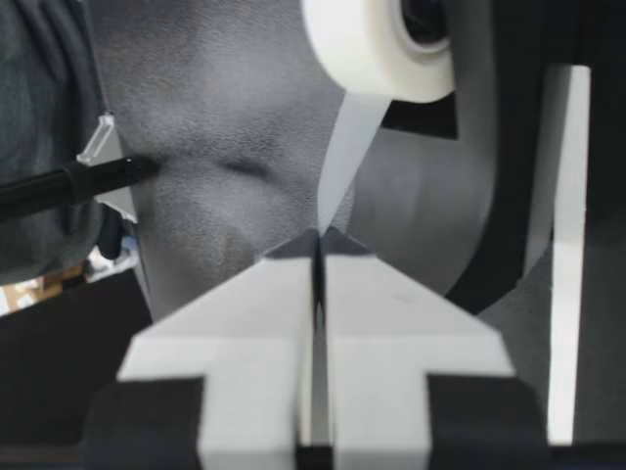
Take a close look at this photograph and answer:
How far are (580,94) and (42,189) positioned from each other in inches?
12.25

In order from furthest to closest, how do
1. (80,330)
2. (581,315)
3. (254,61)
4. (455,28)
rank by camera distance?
(80,330) > (254,61) > (581,315) > (455,28)

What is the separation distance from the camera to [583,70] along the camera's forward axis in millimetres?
168

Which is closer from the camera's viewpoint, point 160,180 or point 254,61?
point 254,61

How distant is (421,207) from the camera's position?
182 millimetres

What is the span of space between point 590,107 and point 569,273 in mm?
52

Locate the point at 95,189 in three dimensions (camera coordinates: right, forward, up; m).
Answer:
(-0.137, 0.397, 0.035)

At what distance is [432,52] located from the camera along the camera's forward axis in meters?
0.156

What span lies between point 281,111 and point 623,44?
0.146 meters

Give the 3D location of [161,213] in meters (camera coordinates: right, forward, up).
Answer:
(-0.095, 0.401, 0.019)

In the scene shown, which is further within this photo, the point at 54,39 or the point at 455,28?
the point at 54,39

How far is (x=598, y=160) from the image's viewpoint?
0.571 ft

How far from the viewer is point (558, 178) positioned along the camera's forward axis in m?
0.185

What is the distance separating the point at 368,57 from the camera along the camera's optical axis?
14.8cm

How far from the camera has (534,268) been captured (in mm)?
202

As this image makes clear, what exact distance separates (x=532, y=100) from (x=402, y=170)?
4.2cm

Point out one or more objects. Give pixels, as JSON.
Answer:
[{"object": "tape strip", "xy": [344, 147]}]

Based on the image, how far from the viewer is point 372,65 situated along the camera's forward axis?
149 millimetres
